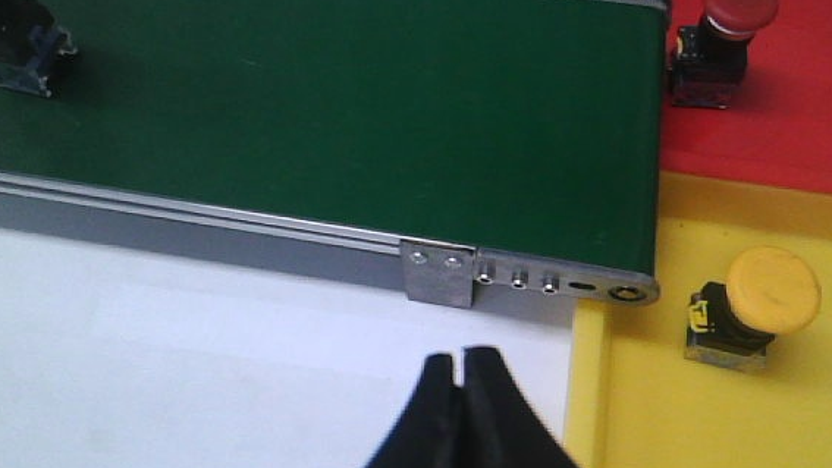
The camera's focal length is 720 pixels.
the yellow button located at [772, 286] est. width: 3.6 centimeters
nearer to lens (the red button located at [740, 0] / the yellow button located at [772, 286]): The yellow button
estimated 3D distance, the red button located at [740, 0] to the yellow button located at [772, 286]: 15.3 centimeters
